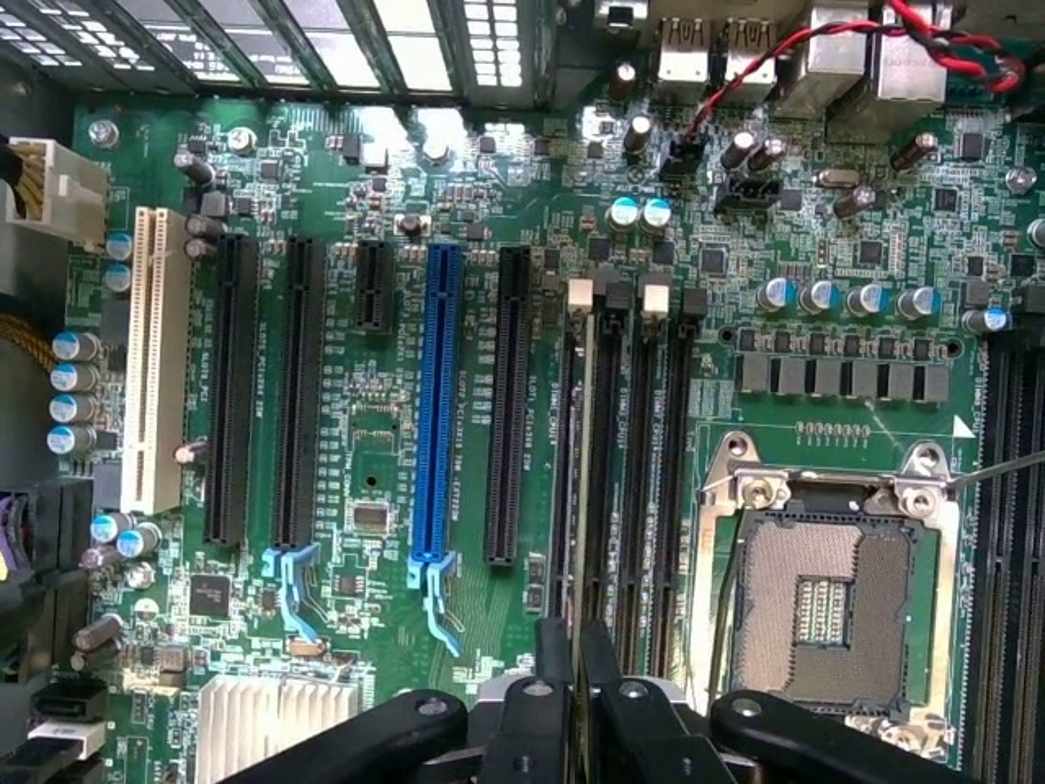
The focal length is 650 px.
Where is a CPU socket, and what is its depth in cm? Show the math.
Location: (825, 595)
Opposite edges: (734, 598), (904, 616)
Span in the image = sqrt((904 - 734)^2 + (616 - 598)^2) = 171 px
True span ≈ 5.1 cm
Depth = focal length * true span / span in the image = 650 * 5.1 / 171 = 19.4 cm
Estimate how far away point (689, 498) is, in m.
0.190
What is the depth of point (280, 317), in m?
0.192
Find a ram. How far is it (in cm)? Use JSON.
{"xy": [577, 492], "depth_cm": 18.9}
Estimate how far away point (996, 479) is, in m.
0.183
